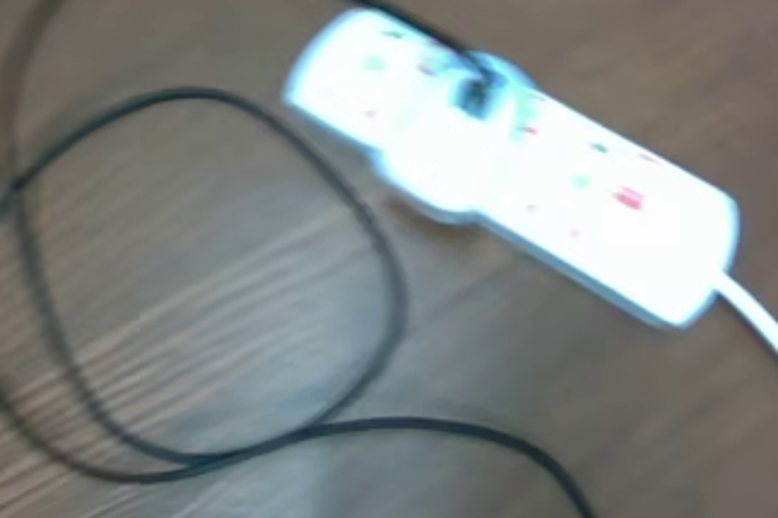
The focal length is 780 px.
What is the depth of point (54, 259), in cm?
39.9
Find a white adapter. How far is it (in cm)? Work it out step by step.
Location: (521, 169)
Edges: (311, 45), (716, 287)
Apparent size = sqrt((716 - 311)^2 + (287 - 45)^2) = 472 px
Physical size ≈ 21.2 cm
Depth = focal length * physical size / apparent size = 780 * 21.2 / 472 = 35.0 cm
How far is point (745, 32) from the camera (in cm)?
37.5
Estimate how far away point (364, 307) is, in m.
0.376
